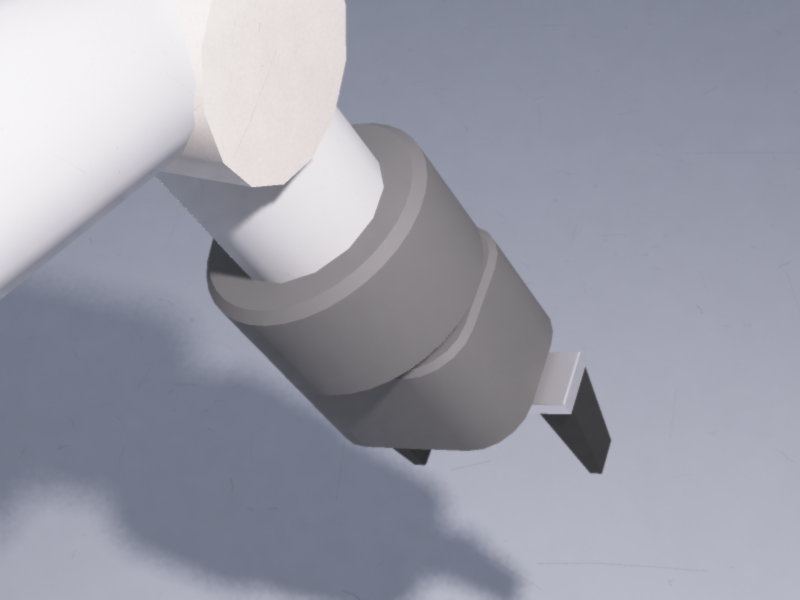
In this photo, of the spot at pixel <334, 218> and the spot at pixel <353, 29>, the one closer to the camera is the spot at pixel <334, 218>.
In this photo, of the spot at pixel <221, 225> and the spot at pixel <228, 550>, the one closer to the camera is the spot at pixel <221, 225>.
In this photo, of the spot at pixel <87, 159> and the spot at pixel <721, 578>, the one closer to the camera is the spot at pixel <87, 159>.
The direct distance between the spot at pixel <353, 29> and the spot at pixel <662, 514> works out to 81.3 centimetres.
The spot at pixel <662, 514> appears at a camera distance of 77.5 centimetres.
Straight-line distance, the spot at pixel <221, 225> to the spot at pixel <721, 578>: 46.8 centimetres.
